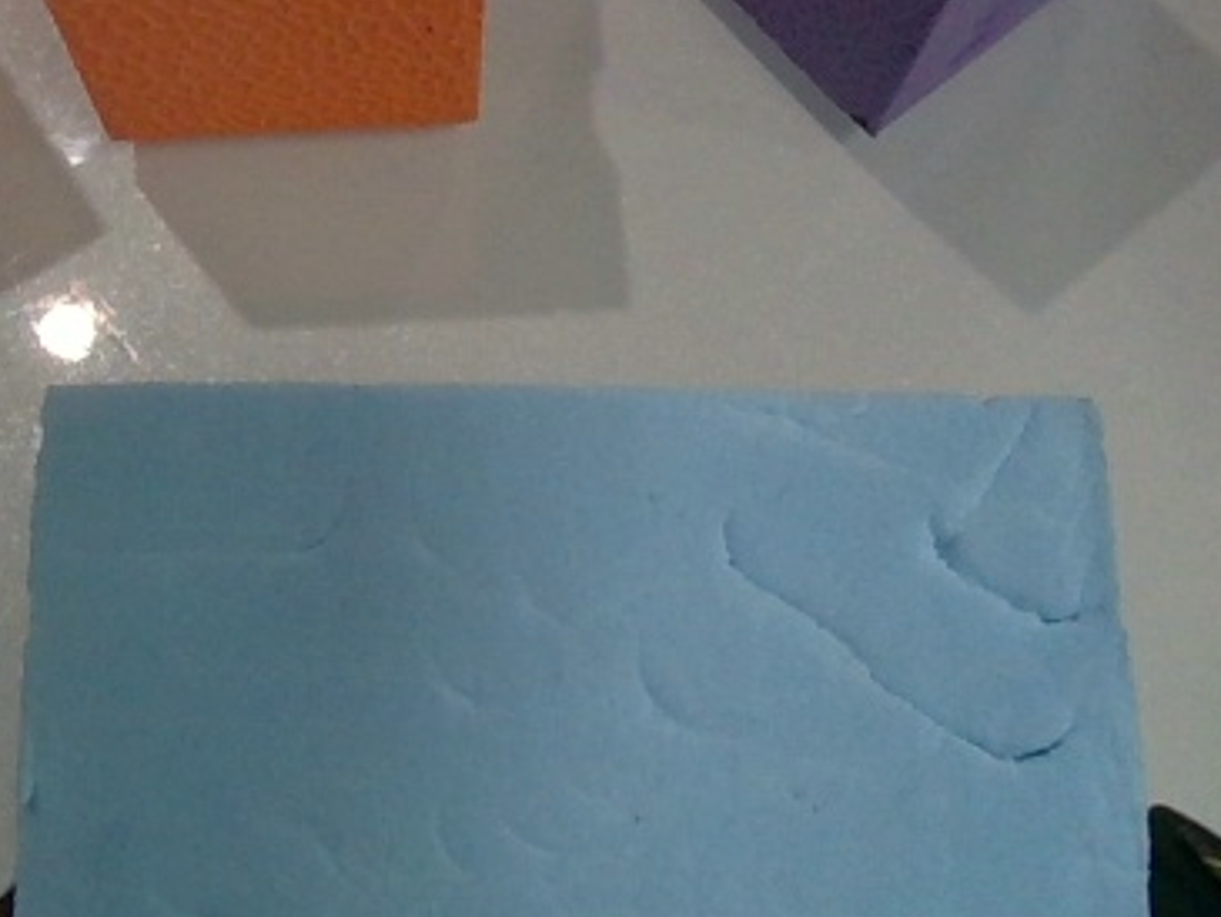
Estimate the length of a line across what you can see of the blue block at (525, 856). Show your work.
Actual span ≈ 6.0 cm
Edges: (21, 856), (1142, 856)
Span in pixels = 1142 − 21 = 1121 px
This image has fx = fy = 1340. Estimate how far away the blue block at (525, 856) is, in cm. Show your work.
Depth = focal length × actual span / span in pixels = 1340 × 6.0 / 1121 = 7.2 cm
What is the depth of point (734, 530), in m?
0.07
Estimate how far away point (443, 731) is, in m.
0.07
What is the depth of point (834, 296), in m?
0.22
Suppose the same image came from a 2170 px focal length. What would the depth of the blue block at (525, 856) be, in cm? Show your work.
Depth = focal length × actual span / span in pixels = 2170 × 6.0 / 1121 = 11.6 cm
